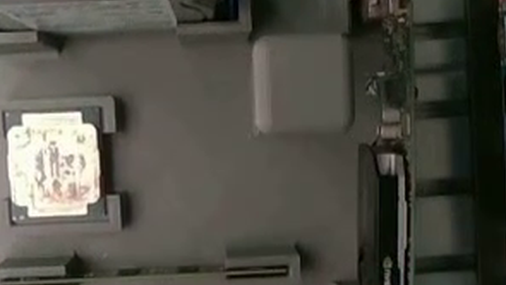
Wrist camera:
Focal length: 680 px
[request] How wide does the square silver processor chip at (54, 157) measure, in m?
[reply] 0.044 m.
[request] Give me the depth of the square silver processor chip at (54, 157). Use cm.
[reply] 32.0 cm.
